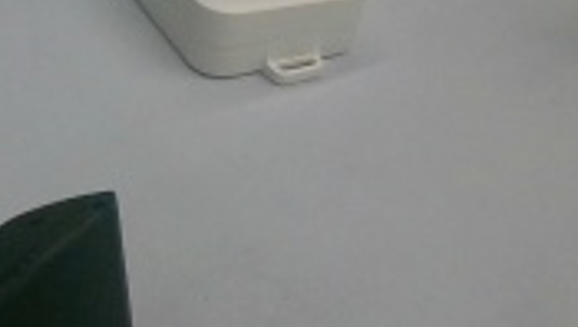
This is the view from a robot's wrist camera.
Input: Is the point at (427, 97) more in the foreground than the point at (153, 153)?
[a] No [b] Yes
Output: a
Input: Determine whether the point at (196, 11) or the point at (196, 246) is closer to the camera.
[a] the point at (196, 246) [b] the point at (196, 11)
Output: a
Input: depth check: the point at (464, 110) vs the point at (272, 302), which is farther
[a] the point at (272, 302) [b] the point at (464, 110)
Output: b
Input: What depth does the camera see the point at (203, 57) at?
[a] 25.5 centimeters [b] 46.7 centimeters
Output: a
Input: Measure how far the point at (427, 97) and the point at (203, 57) are from each other.
[a] 17.4 centimeters [b] 4.3 centimeters [c] 8.7 centimeters
Output: c
